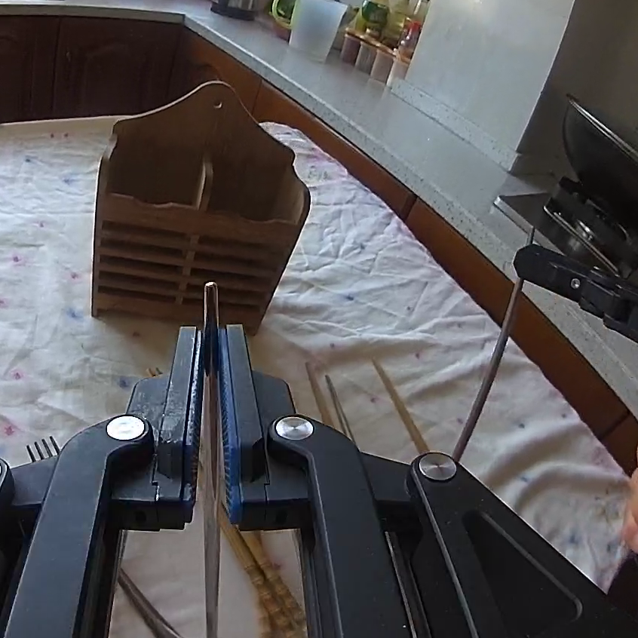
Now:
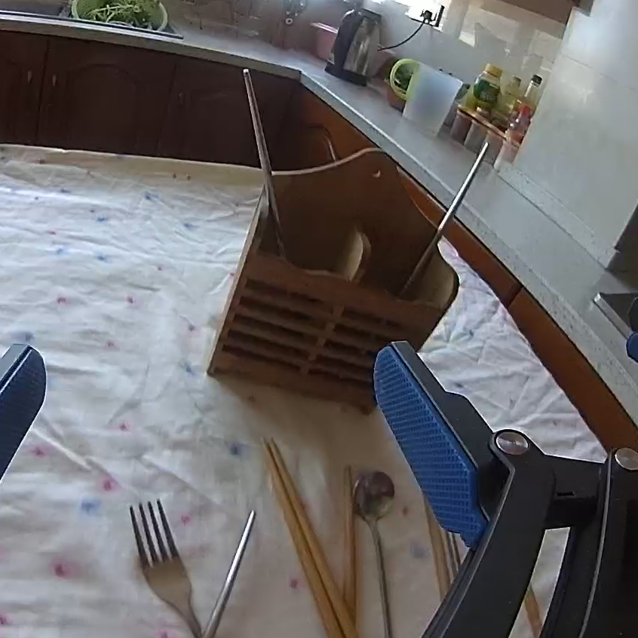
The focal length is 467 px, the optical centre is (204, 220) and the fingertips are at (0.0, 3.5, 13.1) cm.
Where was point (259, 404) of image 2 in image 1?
[144, 338]
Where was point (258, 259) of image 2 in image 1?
[107, 201]
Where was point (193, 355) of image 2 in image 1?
[77, 301]
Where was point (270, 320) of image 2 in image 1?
[135, 256]
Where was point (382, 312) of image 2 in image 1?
[238, 235]
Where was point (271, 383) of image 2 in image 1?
[153, 317]
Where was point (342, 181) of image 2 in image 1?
[184, 116]
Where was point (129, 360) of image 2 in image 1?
[18, 314]
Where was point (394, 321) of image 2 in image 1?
[252, 242]
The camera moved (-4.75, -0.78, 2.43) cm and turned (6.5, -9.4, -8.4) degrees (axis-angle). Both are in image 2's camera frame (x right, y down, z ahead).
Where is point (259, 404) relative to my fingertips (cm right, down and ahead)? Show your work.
Match in image 1: (144, 338)
Lens distortion: too large to triangulate
Depth by eye ≈ 33.0 cm
Right of the camera ≈ 4.1 cm
Down from the camera ≈ 13.8 cm
Offset = (right, down, depth) − fingertips = (4.1, 13.8, 33.0) − (0.0, 3.5, 13.1) = (4.1, 10.3, 19.9) cm
If I closed now, would that point be between the fingertips? no
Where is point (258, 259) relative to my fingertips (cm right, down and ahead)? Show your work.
Match in image 1: (107, 201)
Lens distortion: small
Corrected for the turn = (107, 201) rotated by (-6.5, 9.4, 8.4) degrees = (185, 246)
Parallax in x = 185 − 258 = -73 px
Pixels from centre = 185 − 204 = -19 px
Depth = (focal length × move right − pixels from centre × move ahead) ÷ parallax = (467 × (-4.75) − (-19) × 2.43) ÷ (-73) = (-2218.25 − (-46.17)) ÷ (-73) = -2172.08 ÷ (-73) = 29.8 cm
Right of the camera = (x − centre x) × depth ÷ focal length = (258 − 204) × 29.8 ÷ 467 = 3.4 cm
Down from the camera = (y − centre y) × depth ÷ focal length = (259 − 220) × 29.8 ÷ 467 = 2.5 cm
Offset = (right, down, depth) − fingertips = (3.4, 2.5, 29.8) − (0.0, 3.5, 13.1) = (3.4, -1.0, 16.7) cm
If I closed now, would that point be between the fingertips? no
